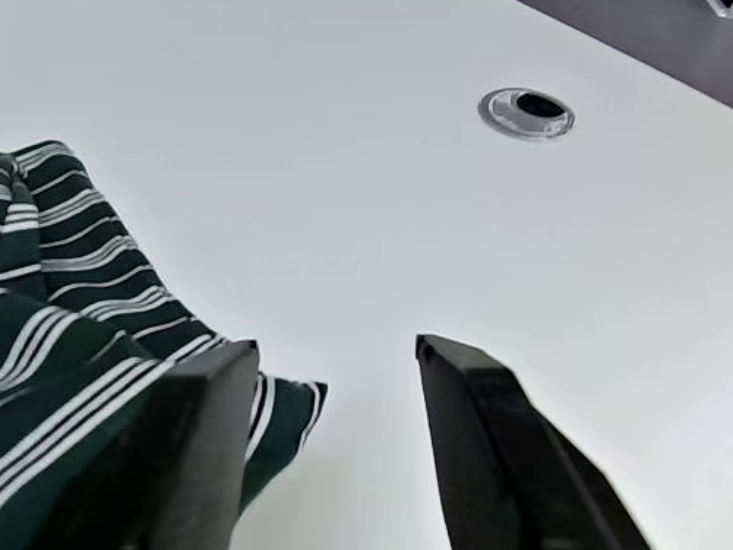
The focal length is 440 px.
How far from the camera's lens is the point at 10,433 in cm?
13.1

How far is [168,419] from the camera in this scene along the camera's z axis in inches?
2.56

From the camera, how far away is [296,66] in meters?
0.304

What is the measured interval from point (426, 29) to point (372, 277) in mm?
242

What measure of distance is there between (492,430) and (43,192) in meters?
0.230

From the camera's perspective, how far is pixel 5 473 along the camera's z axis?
0.409 ft

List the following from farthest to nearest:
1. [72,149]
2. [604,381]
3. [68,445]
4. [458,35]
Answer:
[458,35] → [72,149] → [604,381] → [68,445]

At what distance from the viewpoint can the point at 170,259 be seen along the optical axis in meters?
0.194

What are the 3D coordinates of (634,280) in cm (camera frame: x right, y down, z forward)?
(12.4, 0.3, 21.1)

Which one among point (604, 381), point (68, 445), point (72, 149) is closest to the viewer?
point (68, 445)

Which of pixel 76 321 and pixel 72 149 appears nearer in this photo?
pixel 76 321

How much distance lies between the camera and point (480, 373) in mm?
73

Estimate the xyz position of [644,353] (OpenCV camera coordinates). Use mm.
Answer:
(115, 33, 187)

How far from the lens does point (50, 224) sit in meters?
0.195

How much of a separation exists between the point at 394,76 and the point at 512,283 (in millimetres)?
176

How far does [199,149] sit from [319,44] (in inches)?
5.35

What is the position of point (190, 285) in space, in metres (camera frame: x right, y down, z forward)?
(-0.075, 0.005, 0.187)

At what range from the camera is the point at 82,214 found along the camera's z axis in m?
0.200

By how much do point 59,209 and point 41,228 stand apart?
0.041 ft

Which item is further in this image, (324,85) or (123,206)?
(324,85)

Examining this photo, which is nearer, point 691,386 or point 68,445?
point 68,445

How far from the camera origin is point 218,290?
187 millimetres

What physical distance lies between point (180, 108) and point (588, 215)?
0.778ft
